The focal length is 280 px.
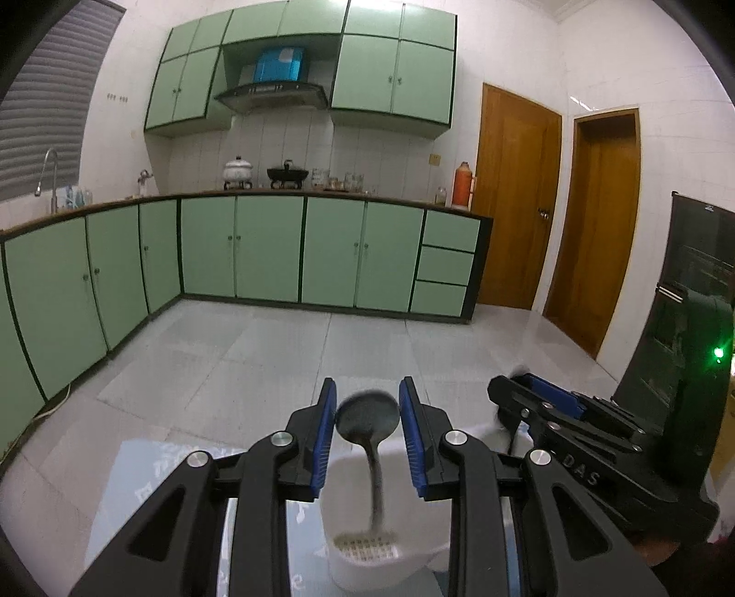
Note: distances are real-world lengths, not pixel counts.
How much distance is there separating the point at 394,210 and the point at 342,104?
2.594 feet

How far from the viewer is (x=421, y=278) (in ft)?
5.91

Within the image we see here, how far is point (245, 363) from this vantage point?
49.09 inches

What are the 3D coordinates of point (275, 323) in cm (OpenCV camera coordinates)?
(-55.4, 7.1, 164.2)

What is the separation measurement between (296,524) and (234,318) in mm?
1647

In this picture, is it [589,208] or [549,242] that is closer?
[589,208]

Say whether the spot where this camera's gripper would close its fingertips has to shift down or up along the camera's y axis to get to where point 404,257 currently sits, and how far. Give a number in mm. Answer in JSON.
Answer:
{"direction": "up", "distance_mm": 378}

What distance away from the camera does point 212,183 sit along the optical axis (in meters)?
1.96

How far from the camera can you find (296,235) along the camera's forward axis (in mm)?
1677

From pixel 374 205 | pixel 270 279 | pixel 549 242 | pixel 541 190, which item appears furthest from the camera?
pixel 549 242

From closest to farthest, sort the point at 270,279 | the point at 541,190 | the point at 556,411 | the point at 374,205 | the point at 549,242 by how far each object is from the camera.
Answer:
the point at 556,411 < the point at 374,205 < the point at 270,279 < the point at 541,190 < the point at 549,242

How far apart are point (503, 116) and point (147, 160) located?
303.9 cm

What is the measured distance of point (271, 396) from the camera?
3.505ft

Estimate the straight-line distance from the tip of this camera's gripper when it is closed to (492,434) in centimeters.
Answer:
11.8

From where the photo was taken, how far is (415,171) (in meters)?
2.01

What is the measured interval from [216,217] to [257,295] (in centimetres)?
61.3

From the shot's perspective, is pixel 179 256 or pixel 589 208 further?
pixel 589 208

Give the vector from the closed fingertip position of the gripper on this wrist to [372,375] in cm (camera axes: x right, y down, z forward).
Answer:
(2.7, 26.3, 116.6)

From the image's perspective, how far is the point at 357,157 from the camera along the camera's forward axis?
195.3 centimetres

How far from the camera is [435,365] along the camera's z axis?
1432mm

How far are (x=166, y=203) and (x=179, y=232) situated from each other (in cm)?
25.8

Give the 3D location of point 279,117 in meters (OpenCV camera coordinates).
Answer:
(-0.706, -1.562, 1.786)

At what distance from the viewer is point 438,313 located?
6.246 ft

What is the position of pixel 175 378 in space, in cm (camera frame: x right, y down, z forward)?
(-86.3, 29.8, 102.9)

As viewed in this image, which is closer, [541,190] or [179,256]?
[179,256]

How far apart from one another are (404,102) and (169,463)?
6.478 ft

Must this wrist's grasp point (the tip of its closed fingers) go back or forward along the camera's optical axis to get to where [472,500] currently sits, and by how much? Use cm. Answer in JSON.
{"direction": "back", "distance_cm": 7.5}
